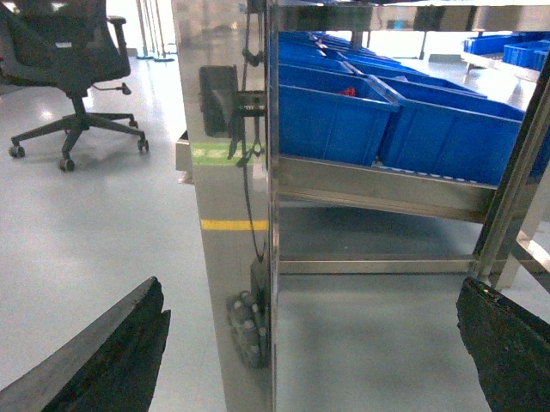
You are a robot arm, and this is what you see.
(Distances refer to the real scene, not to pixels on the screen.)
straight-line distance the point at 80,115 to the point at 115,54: 36.6cm
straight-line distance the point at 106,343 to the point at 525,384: 9.1cm
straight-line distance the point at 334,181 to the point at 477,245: 43.7cm
